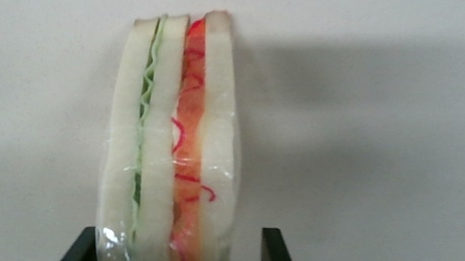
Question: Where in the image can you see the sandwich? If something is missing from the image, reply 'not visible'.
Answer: (172,193)

